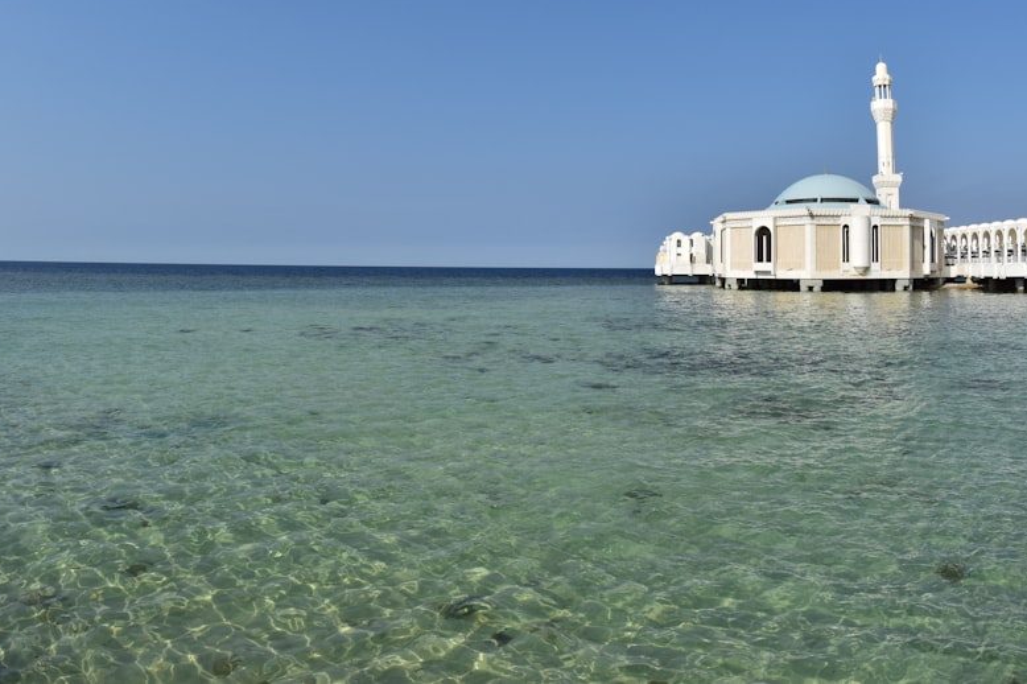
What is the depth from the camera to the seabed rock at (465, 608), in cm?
613.3
